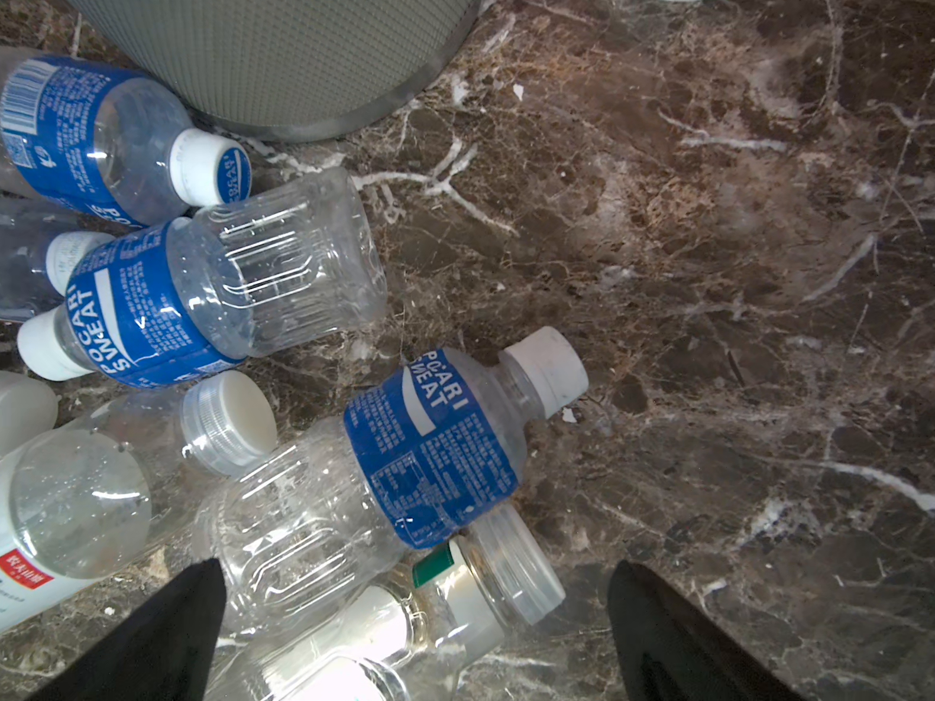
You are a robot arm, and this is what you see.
Operator: If the image is rotated 180 degrees, which side of the white cap at column 550, row 362 does the white-labelled bottle at column 61, row 512 end up on: left or right?
Robot: right
Operator: A hand reaching in from which edge of the photo is more likely to knock the white-labelled bottle at column 61, row 512, right or left?
Robot: left
